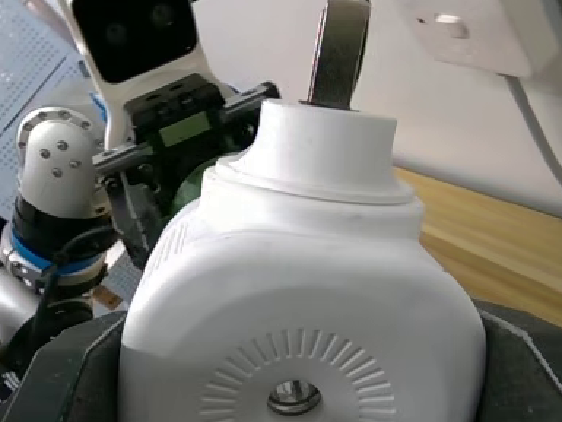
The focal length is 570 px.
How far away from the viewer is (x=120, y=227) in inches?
8.46

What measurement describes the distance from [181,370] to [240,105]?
5.99 inches

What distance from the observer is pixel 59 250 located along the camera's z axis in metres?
0.33

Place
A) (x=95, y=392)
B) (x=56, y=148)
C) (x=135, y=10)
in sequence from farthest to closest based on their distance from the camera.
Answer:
(x=56, y=148) → (x=135, y=10) → (x=95, y=392)

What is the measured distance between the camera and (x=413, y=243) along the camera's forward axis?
0.09 meters

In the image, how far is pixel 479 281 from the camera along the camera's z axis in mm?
454

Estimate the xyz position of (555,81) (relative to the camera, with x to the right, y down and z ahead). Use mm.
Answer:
(150, -70, 330)

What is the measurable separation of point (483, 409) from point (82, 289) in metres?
0.32

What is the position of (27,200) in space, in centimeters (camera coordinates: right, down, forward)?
(-14.3, -0.6, 31.6)

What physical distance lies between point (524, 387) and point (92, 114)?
10.72 inches

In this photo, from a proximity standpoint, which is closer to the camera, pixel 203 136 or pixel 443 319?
pixel 443 319

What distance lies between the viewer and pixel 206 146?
8.64 inches

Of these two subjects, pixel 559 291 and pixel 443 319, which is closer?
pixel 443 319

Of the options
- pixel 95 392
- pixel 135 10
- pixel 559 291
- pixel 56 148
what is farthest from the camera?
pixel 559 291

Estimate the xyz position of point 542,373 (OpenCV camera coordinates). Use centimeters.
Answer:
(3.3, 2.0, 7.3)

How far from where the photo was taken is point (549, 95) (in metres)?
0.34

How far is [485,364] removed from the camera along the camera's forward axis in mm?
90

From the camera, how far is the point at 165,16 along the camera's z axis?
209 millimetres

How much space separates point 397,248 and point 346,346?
0.053ft

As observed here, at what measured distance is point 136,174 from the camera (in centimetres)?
21.5

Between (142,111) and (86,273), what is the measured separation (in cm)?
17.4
